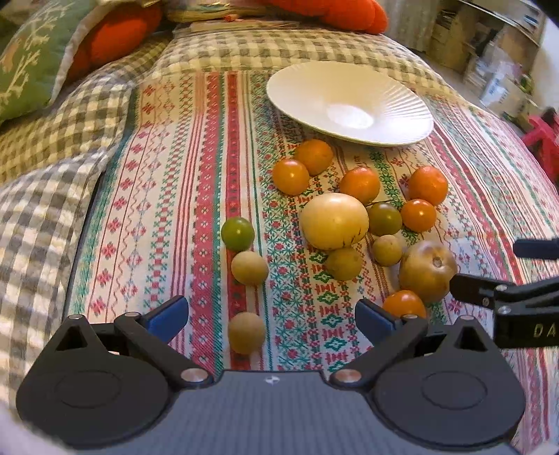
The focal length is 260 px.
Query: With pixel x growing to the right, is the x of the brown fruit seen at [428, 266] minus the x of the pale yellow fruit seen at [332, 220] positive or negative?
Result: positive
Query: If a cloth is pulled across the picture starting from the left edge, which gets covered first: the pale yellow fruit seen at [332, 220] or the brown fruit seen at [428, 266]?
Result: the pale yellow fruit
